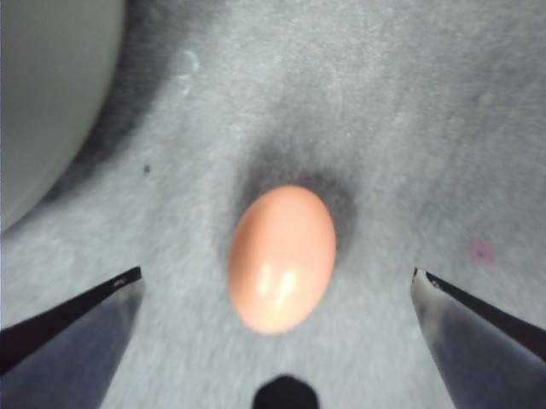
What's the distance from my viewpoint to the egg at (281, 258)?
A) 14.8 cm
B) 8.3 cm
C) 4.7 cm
A)
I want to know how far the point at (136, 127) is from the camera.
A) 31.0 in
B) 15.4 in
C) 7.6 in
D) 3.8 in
C)
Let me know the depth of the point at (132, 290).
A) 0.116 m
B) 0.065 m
A)
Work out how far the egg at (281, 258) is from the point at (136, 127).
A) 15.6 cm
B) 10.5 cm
B)
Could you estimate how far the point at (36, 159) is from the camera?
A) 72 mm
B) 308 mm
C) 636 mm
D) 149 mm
D)
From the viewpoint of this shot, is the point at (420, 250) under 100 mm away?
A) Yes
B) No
B)
